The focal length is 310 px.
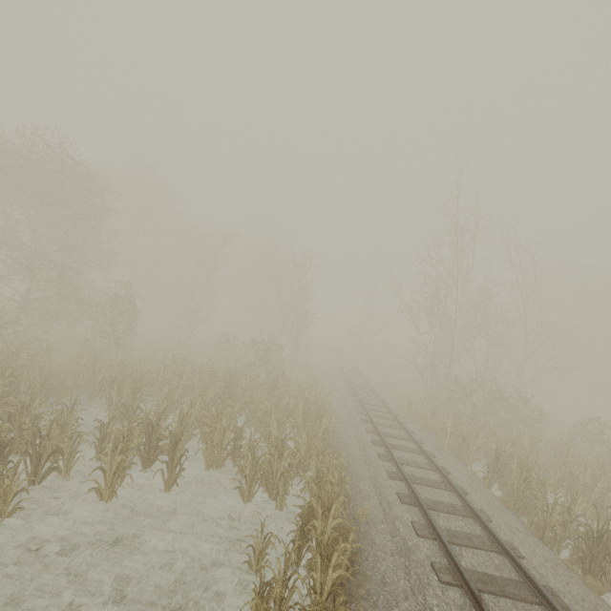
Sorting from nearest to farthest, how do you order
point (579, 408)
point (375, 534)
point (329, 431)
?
point (375, 534), point (329, 431), point (579, 408)

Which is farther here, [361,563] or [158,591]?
[361,563]

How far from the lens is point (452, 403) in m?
20.2

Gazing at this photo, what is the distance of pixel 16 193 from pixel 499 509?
2650 cm

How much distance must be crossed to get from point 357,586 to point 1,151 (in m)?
22.6

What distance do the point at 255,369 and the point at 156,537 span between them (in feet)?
31.4

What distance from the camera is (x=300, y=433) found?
10.8 m

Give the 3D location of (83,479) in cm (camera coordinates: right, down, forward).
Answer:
(-581, 456, 799)

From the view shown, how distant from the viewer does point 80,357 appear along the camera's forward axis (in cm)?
1434

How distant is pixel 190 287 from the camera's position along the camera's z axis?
25.2 metres

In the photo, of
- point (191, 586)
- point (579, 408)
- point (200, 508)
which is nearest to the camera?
point (191, 586)

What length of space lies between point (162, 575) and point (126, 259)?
3192cm

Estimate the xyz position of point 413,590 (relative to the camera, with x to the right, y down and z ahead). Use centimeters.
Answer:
(203, 533, 572)

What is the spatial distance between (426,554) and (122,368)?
13.6 m

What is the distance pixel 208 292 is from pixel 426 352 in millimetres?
24808

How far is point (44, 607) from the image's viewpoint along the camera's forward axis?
496 cm

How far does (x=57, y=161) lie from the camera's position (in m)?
16.7

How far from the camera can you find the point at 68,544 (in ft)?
20.1

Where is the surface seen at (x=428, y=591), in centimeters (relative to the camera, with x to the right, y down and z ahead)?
(227, 528, 564)

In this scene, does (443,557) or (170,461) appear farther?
(170,461)

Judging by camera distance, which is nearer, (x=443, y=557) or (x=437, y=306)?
(x=443, y=557)

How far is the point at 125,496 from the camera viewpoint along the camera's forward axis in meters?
7.71
